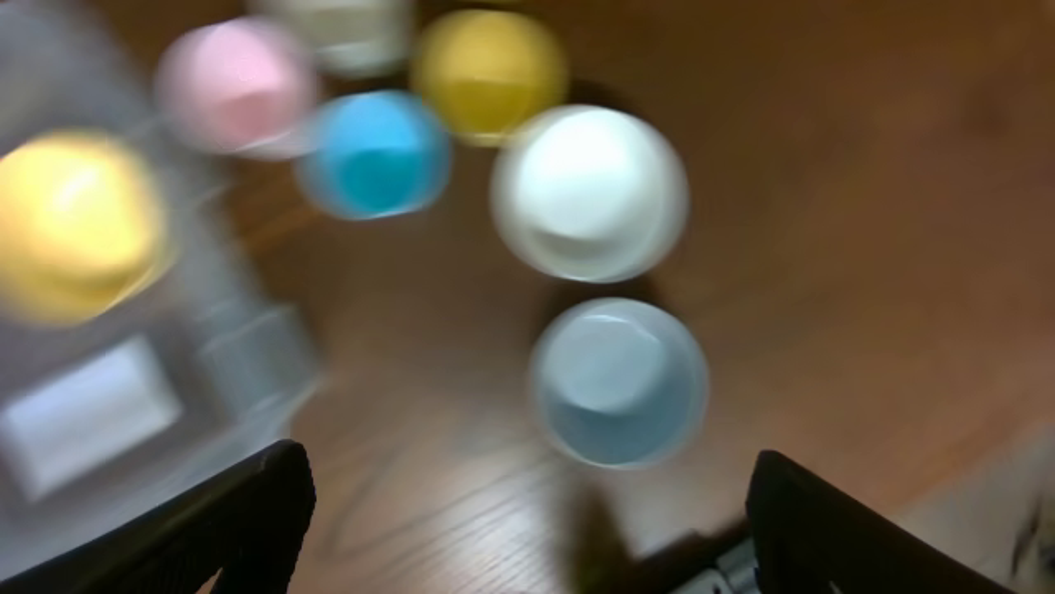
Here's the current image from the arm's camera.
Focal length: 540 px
**Which would be the incorrect pick if the instruction was 'take the one on the right in this view', the blue cup at (375, 172) or the yellow cup at (86, 249)?**
The yellow cup.

**Swiping on a touchscreen showing this image from the blue cup at (375, 172) straight over to the yellow cup at (86, 249), would the swipe go left or right?**
Left.

